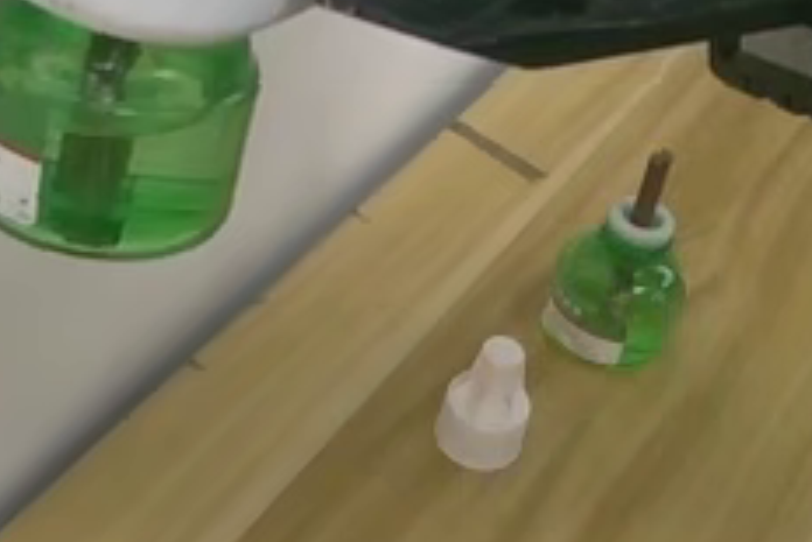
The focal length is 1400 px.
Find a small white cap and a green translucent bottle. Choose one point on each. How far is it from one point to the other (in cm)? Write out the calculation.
Small white cap: pixel (484, 407), depth ≈ 41.2 cm
Green translucent bottle: pixel (103, 145), depth ≈ 18.6 cm
Offset in the image plane ≈ 9.9 cm
Depth offset = 41.2 - 18.6 = 22.6 cm
Straight-line distance = √(offset in the image plane² + depth offset²) = √(9.9² + 22.6²) = 24.7 cm
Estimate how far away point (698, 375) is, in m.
0.46
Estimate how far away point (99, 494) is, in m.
0.40
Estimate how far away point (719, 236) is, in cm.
51.8
